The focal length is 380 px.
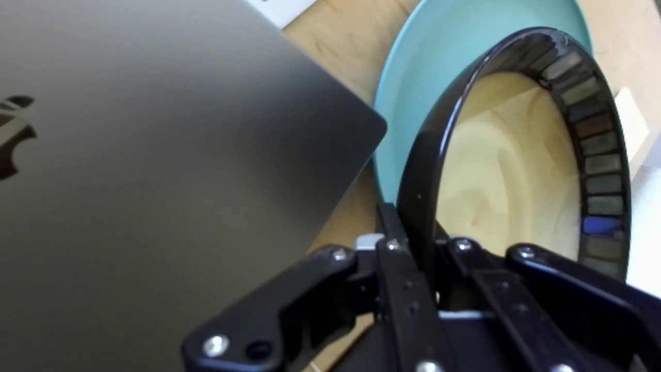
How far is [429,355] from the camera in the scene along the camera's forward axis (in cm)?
7.2

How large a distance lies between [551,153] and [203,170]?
0.206m

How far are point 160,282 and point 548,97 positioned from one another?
253 mm

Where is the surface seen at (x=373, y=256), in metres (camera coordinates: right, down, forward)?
(0.013, 0.023, 0.127)

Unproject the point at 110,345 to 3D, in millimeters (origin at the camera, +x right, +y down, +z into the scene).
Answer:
(-133, 94, 227)

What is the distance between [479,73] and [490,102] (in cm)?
5.6

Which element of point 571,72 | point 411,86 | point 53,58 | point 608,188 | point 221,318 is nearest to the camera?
point 221,318

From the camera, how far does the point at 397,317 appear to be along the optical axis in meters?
0.085

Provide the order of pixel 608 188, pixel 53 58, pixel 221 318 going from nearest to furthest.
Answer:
pixel 221 318 → pixel 53 58 → pixel 608 188

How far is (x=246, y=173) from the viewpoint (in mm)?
227

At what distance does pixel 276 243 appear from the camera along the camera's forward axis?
254 millimetres

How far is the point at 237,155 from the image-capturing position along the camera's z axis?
0.724 ft

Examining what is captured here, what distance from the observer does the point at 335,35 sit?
262 mm

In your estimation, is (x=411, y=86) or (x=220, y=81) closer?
(x=220, y=81)

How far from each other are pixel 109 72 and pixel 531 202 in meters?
0.242

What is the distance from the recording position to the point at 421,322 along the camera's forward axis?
8.3cm

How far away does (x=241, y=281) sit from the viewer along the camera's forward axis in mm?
253

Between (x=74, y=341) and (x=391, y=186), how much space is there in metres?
0.233

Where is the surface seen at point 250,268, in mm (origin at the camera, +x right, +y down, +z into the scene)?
(-55, 54, 253)

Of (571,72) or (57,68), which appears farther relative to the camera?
(571,72)

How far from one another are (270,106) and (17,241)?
14.6cm

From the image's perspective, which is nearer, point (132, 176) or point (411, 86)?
point (132, 176)

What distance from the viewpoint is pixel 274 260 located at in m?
0.258
